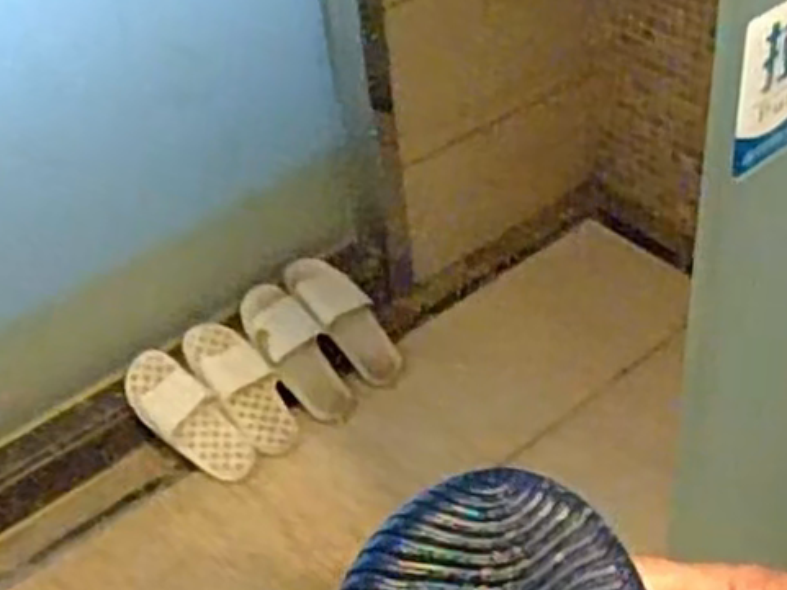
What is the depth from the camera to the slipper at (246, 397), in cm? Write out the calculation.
Edges: (194, 326), (292, 447)
Actual size across the view ≈ 25.1 cm
Size in pixels = √((292 − 194)² + (447 − 326)²) = 156 px
Focal length ≈ 1140 px
Depth = focal length × actual size ÷ size in pixels = 1140 × 25.1 ÷ 156 = 183.4 cm
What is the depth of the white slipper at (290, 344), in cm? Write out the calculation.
Edges: (252, 288), (346, 418)
Actual size across the view ≈ 26.7 cm
Size in pixels = √((346 − 252)² + (418 − 288)²) = 160 px
Depth = focal length × actual size ÷ size in pixels = 1140 × 26.7 ÷ 160 = 190.2 cm
